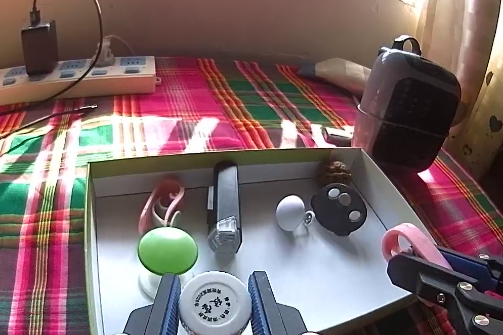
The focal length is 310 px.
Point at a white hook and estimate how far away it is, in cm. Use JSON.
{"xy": [290, 212], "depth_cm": 22.1}
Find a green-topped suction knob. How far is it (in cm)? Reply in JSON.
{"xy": [167, 253], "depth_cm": 16.9}
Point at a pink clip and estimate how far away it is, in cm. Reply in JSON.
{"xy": [163, 202], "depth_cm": 21.9}
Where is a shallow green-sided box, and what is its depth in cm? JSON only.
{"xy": [386, 182], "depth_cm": 24.6}
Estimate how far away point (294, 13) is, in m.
0.49
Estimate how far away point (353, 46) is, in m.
0.55
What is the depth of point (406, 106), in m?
0.26
